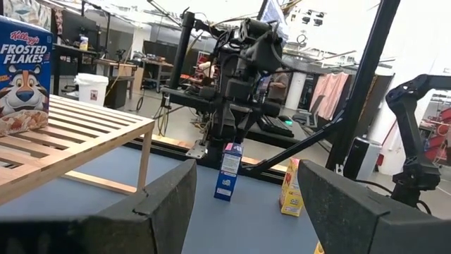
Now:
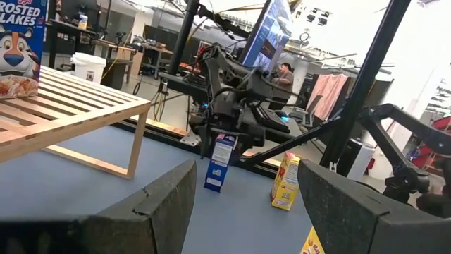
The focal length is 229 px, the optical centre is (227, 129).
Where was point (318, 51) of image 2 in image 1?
[316, 52]
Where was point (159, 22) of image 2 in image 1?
[157, 36]
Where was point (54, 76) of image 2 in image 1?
[62, 104]
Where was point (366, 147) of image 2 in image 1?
[373, 144]
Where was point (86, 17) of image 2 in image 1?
[86, 39]
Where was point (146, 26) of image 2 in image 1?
[145, 41]
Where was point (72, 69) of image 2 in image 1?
[76, 89]
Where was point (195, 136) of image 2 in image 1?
[200, 148]
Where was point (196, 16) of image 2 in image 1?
[193, 30]
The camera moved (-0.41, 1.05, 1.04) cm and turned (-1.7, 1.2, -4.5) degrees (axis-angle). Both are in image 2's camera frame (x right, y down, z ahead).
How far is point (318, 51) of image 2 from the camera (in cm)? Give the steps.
Same point in image 1: (316, 52)
Lens distortion: small
Without the rotation = (316, 52) rotated by (1.7, -1.2, 4.5) degrees = (317, 52)
Parallax in x = 317 - 318 = -1 px, too small to triangulate
Estimated depth ≈ 456.8 cm
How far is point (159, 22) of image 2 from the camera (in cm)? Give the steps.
Same point in image 1: (157, 36)
Lens distortion: small
Without the rotation = (157, 36) rotated by (1.7, -1.2, 4.5) degrees = (159, 22)
Parallax in x = 159 - 159 = 0 px, too small to triangulate
Estimated depth ≈ 479.6 cm
